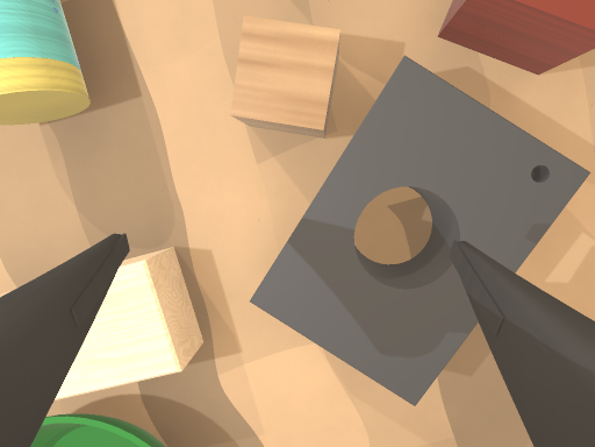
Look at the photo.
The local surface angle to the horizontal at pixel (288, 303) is 0°.
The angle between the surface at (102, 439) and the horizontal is 0°.
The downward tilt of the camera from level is 81°.
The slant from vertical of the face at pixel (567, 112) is 90°.
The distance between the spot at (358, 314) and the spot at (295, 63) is 0.12 m.
